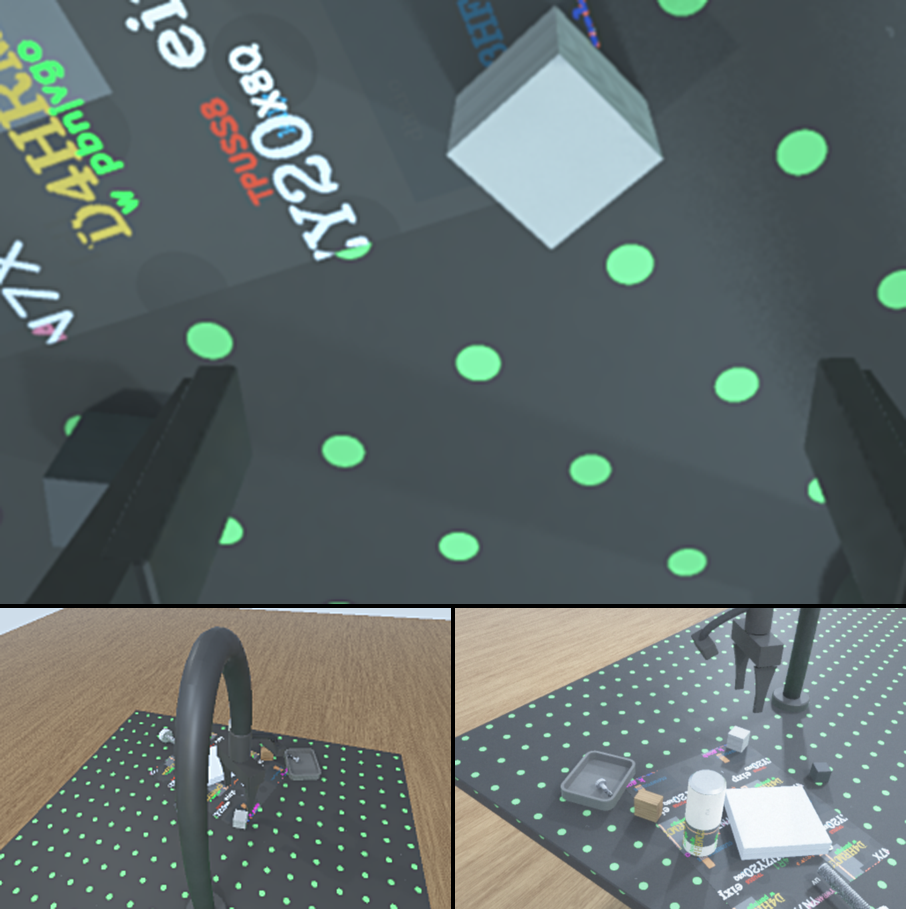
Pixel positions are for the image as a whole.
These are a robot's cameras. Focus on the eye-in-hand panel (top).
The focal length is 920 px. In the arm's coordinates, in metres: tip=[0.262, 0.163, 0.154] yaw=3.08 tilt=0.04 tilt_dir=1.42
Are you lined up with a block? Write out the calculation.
Block: pixel (554, 130)
Spot straight below the gripper: (528, 169)
Error right in the picture ~ 0.005 m
Error up in the picture ~ 0.009 m
Picture right, in the arm's axes = (cos(yaw), sin(yaw)) = (cos(3.08), sin(3.08)) = (-0.998, 0.062)
Picture up, in the arm's axes = (-sin(yaw), cos(yaw)) = (-0.062, -0.998)
Move = error right * picture right + error up * picture up = 0.005 * (-0.998, 0.062) + 0.009 * (-0.062, -0.998) = (-0.006, -0.009) m
Goal = tip + move = (0.262, 0.163) + (-0.006, -0.009) = (0.256, 0.154) m
Distance to move = sqrt((-0.006)**2 + (-0.009)**2) = 0.011 m
Lined up (within 0.02 m)? 0.011 < 0.02, so yes
